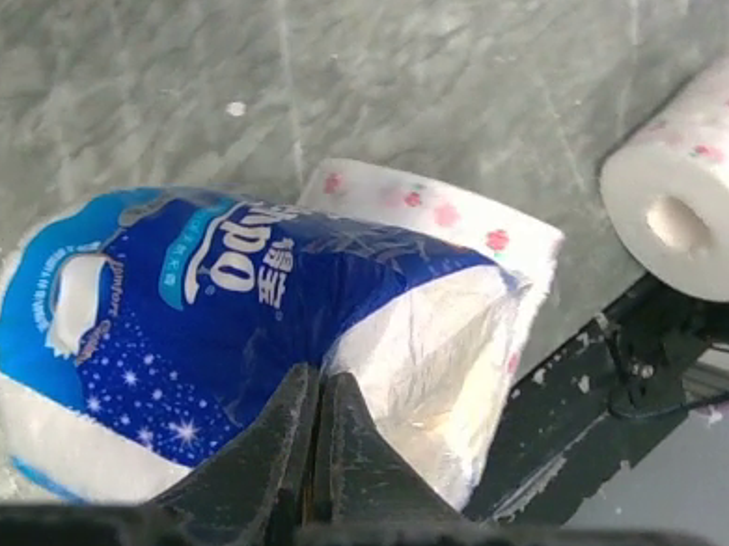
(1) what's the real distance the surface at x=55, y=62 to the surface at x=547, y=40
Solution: 25.9 centimeters or so.
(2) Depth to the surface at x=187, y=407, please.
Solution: Looks like 16.1 centimeters.
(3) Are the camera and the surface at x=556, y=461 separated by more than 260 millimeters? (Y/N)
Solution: Y
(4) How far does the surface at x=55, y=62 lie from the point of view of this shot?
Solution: Its depth is about 28.7 centimeters.
